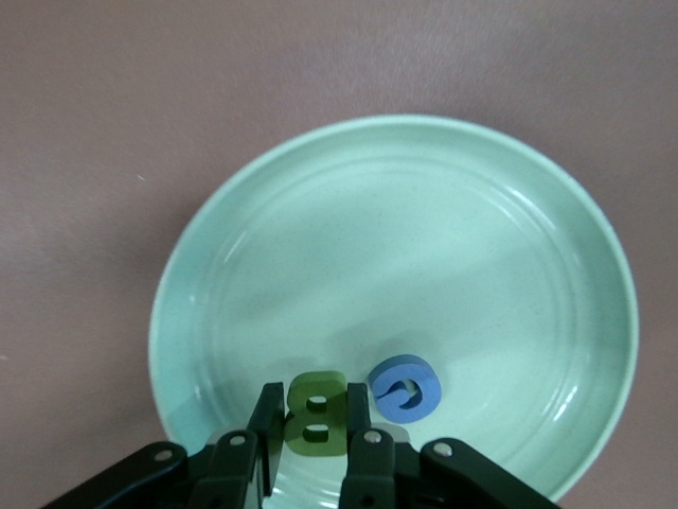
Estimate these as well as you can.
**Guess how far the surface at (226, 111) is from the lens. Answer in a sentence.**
The image puts the surface at (226, 111) at a depth of 16.7 cm.

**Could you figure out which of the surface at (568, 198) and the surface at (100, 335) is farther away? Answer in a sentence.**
Ranking the surface at (568, 198) and the surface at (100, 335) by depth, the farther comes out as the surface at (100, 335).

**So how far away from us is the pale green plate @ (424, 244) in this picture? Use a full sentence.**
The distance from the camera to the pale green plate @ (424, 244) comes out to 17.7 cm.

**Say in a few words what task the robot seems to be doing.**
Picking up or placing toy numbers

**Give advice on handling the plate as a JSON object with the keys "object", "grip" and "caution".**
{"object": "plate", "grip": "hold by the rim and keep level", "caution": "tilting it could make things on it slide off"}

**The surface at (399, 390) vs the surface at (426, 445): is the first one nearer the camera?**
No

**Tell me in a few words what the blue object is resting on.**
On the pale green plate

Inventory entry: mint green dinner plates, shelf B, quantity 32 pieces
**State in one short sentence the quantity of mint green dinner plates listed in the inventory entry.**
The entry lists 32 pieces.

